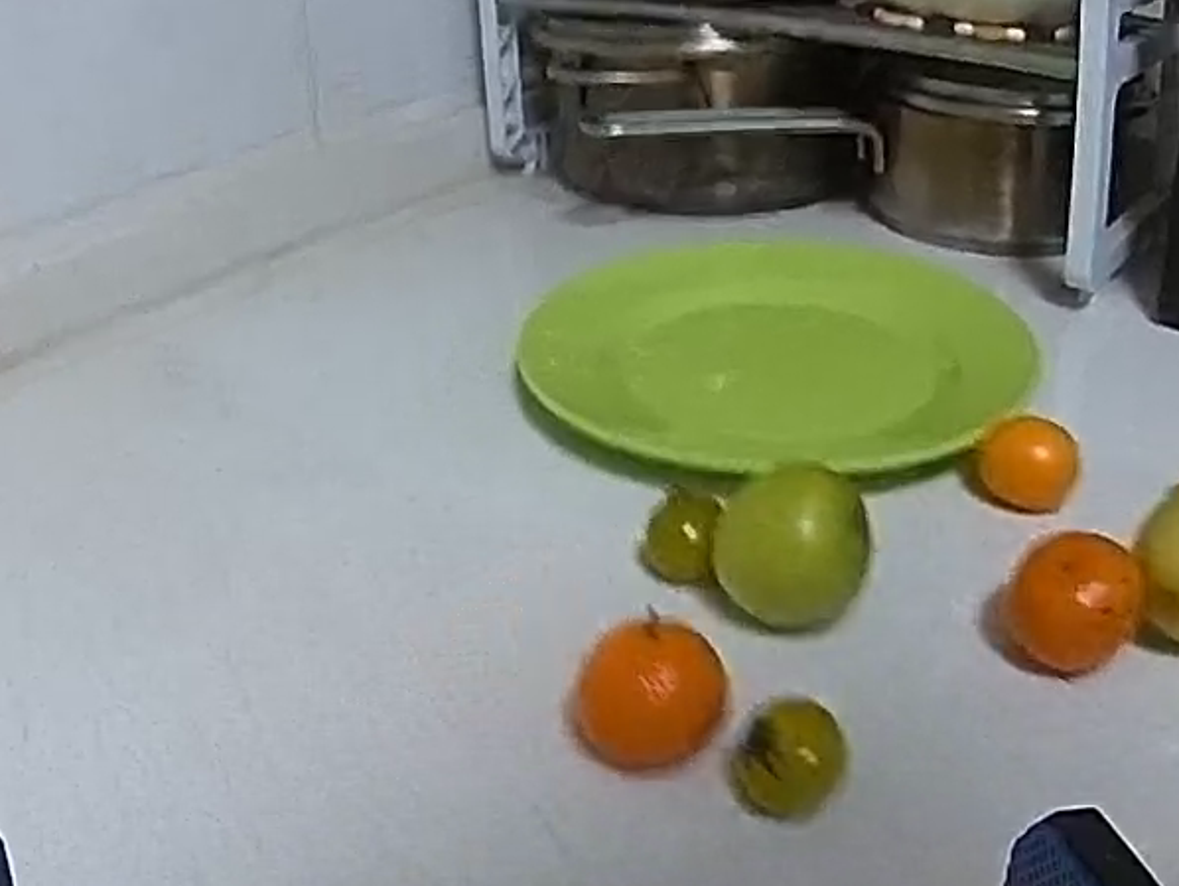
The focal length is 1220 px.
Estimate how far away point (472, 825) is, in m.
0.310
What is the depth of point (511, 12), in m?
0.725
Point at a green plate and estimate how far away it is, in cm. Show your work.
Location: (693, 356)
Edge pixels: (517, 359), (1041, 359)
Apparent span = 1041 − 517 = 524 px
Real span ≈ 22.1 cm
Depth = focal length × real span ÷ apparent span = 1220 × 22.1 ÷ 524 = 51.5 cm
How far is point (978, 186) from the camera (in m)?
0.607
